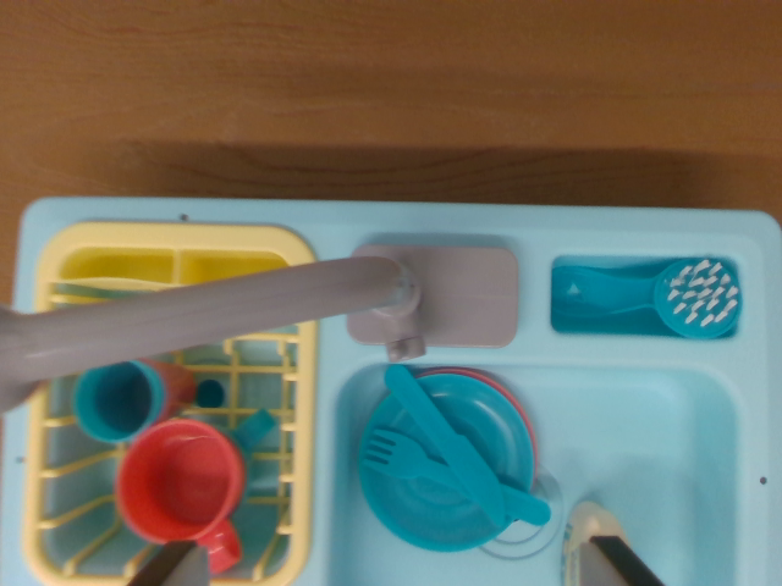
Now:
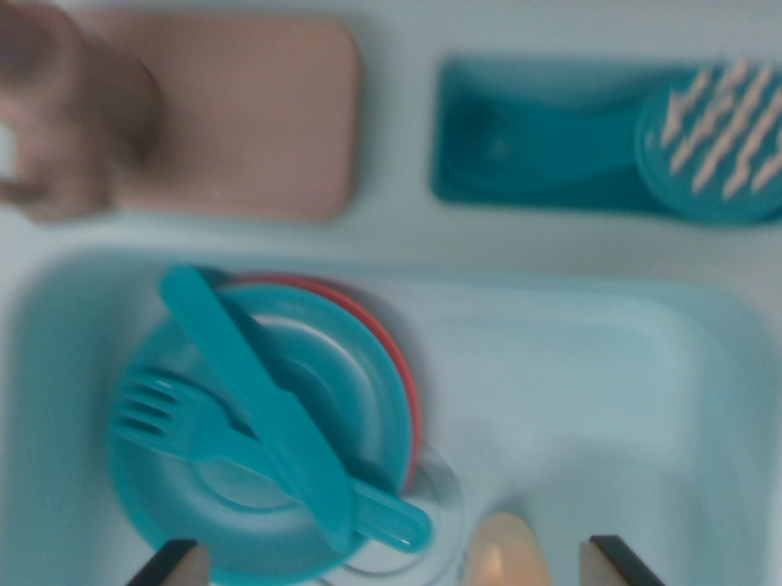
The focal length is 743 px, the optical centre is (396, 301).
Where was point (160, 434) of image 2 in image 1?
[388, 463]
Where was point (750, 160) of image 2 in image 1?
[713, 309]
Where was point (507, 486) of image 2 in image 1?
[588, 485]
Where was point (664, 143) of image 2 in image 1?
[669, 300]
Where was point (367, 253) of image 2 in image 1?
[520, 360]
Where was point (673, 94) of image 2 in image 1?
[673, 275]
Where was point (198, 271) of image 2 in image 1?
[406, 367]
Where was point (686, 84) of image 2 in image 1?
[680, 270]
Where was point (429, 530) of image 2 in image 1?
[549, 512]
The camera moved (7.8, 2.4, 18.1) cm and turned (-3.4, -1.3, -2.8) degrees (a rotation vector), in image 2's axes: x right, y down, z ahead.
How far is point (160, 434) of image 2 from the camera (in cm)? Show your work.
In image 1: (388, 463)
Lens distortion: small
Without the rotation = (388, 463) rotated by (3.4, 1.3, 2.8) degrees = (398, 417)
Parallax in x = 398 - 160 = 238 px
Pixels from centre = 398 - 396 = 2 px
Depth = (focal length · move right - pixels from centre · move ahead) / parallax = (743 · 7.8 - 2 · 18.1) / 238 = (5795.4 - 36.2) / 238 = 5759.2 / 238 = 24.2 cm
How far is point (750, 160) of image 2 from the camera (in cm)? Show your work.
In image 1: (713, 309)
Lens distortion: small
Without the rotation = (713, 309) rotated by (3.4, 1.3, 2.8) degrees = (734, 281)
Parallax in y = 281 - 160 = 121 px
Pixels from centre = 281 - 301 = -20 px
Depth = (focal length · move down - pixels from centre · move ahead) / parallax = (743 · 2.4 - (-20) · 18.1) / 121 = (1783.2 - (-362)) / 121 = 2145.2 / 121 = 17.7 cm
